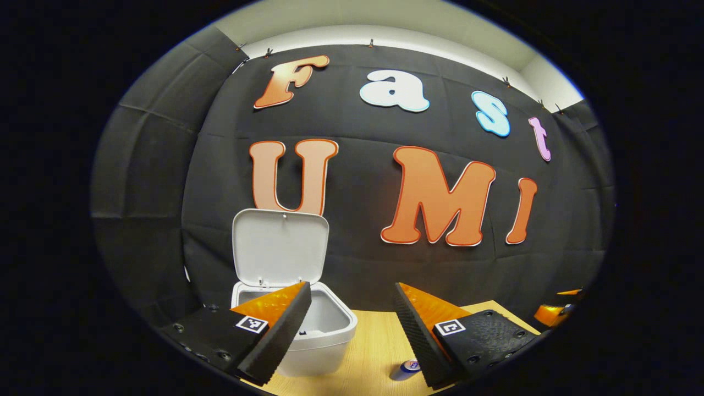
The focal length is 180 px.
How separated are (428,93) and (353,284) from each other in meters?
0.798

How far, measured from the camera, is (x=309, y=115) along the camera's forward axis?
512 millimetres

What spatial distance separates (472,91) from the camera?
424mm

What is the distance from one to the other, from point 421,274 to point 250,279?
0.507 m

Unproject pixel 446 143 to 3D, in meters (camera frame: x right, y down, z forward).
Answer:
(0.291, -0.209, 0.466)

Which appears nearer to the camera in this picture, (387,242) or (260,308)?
(260,308)

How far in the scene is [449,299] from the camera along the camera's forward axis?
531 millimetres

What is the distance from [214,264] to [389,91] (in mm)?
1005

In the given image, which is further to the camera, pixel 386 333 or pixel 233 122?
pixel 233 122

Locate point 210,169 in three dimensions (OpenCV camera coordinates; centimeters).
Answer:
(-53.6, -14.0, 49.4)

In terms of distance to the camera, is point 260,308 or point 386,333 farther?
point 386,333

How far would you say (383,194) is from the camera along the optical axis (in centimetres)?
49.1

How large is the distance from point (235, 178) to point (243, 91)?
0.464 meters

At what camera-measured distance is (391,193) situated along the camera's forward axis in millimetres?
489

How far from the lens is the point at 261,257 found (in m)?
0.315

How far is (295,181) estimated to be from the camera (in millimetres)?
524

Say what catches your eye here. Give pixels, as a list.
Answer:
- pop can (406,368)
- bin (322,335)

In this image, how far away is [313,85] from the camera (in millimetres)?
513
